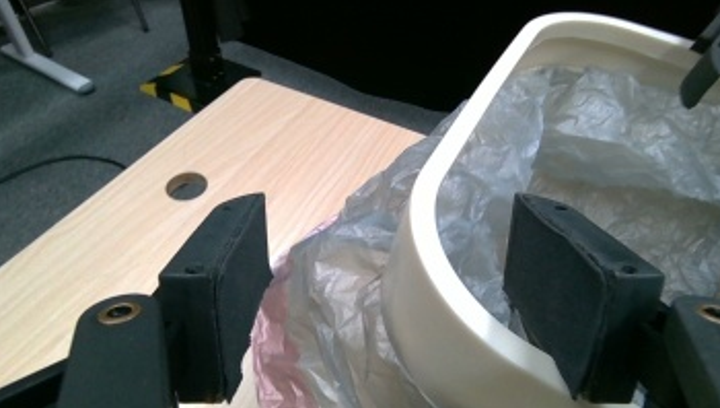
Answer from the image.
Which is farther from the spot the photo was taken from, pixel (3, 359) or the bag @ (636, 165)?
pixel (3, 359)
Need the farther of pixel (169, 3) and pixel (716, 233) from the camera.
pixel (169, 3)
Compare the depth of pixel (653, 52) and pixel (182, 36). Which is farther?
pixel (182, 36)
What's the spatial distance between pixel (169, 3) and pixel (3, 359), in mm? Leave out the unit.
2291
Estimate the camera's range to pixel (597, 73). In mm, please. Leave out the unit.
197
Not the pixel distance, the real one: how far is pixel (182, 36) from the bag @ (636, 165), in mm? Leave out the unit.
2201
